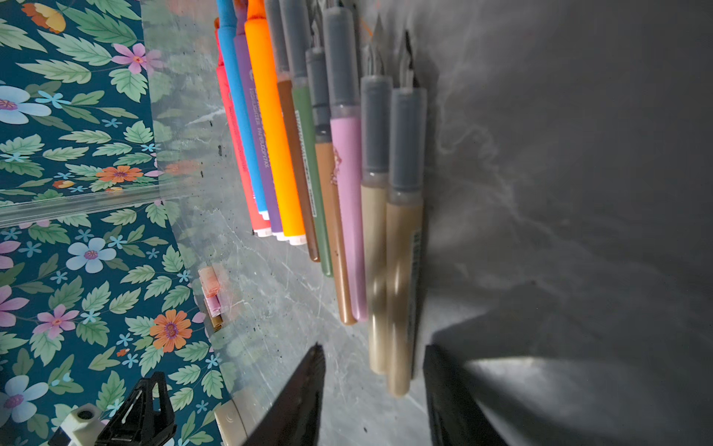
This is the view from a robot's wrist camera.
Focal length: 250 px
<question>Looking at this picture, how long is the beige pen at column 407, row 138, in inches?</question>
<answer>5 inches</answer>
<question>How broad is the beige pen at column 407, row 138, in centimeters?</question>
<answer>1 centimeter</answer>
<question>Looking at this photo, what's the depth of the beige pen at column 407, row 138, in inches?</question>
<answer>3 inches</answer>
